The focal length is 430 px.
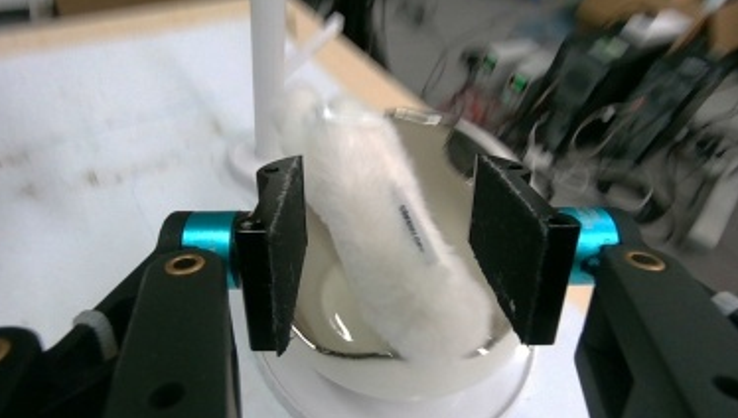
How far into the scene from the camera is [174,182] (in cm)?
30.4

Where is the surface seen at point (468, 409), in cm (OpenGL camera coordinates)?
(5.0, -10.1, -21.6)

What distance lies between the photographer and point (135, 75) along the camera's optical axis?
1.250 feet

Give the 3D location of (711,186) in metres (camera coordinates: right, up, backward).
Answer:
(1.118, 0.074, -1.432)

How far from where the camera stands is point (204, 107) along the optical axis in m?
0.36

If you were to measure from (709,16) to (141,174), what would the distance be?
2.28 m

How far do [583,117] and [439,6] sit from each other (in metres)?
1.11

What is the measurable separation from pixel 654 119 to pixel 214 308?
1.61m

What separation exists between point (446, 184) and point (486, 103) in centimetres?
151.3

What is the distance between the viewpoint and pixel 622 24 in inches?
53.16

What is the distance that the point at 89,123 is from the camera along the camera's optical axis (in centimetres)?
33.2

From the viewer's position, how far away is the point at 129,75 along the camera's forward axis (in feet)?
1.25

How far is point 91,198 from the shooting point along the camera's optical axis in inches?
11.13

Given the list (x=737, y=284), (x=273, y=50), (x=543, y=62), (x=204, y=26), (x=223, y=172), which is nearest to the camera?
(x=273, y=50)

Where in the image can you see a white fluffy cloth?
(401,265)

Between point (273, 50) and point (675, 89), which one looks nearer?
point (273, 50)

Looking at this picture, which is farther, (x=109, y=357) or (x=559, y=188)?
(x=559, y=188)

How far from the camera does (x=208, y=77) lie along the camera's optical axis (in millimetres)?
396
